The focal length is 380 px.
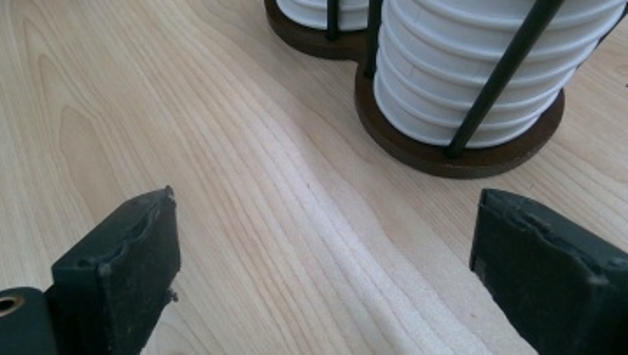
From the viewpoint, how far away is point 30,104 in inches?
9.31

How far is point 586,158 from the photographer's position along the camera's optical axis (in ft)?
0.65

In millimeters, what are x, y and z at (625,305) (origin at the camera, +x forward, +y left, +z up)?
(63, -50, -21)

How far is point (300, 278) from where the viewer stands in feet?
0.57

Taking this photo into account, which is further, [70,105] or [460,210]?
[70,105]

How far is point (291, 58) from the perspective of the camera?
0.794ft

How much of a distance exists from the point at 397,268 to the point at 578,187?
0.10 meters

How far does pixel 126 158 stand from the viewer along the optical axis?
21.2cm

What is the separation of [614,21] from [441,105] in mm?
62

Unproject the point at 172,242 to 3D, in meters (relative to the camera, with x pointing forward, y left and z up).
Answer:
(0.090, 0.034, -0.016)

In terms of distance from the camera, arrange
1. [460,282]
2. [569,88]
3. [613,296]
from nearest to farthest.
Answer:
[613,296] < [460,282] < [569,88]

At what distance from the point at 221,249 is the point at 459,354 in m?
0.11

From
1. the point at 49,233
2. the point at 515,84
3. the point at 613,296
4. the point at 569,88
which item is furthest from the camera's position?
the point at 569,88

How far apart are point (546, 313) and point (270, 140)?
0.531 feet

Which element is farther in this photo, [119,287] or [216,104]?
[216,104]

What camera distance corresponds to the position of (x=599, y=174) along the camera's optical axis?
192mm

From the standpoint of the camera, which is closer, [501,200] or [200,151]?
[501,200]

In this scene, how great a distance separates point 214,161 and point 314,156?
5.5cm

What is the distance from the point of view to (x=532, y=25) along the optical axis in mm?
112

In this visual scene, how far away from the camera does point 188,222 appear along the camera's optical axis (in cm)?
19.0

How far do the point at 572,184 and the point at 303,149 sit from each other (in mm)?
134

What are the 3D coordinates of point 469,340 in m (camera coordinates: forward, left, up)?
(0.158, -0.064, -0.067)

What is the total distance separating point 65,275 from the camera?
0.06 meters
